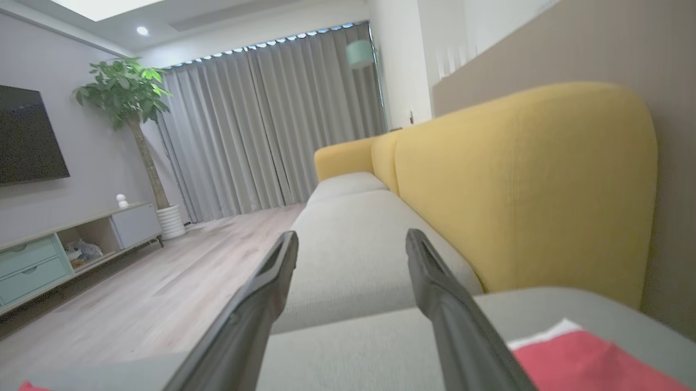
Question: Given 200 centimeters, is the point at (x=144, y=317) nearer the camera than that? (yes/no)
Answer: yes

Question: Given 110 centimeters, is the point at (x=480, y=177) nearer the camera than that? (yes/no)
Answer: yes

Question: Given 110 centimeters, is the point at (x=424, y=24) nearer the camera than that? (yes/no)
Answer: no

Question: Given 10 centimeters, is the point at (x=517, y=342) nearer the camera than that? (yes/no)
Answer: no

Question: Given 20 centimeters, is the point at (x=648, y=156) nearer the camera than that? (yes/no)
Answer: no

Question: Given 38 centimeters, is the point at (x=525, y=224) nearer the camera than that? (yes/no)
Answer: no

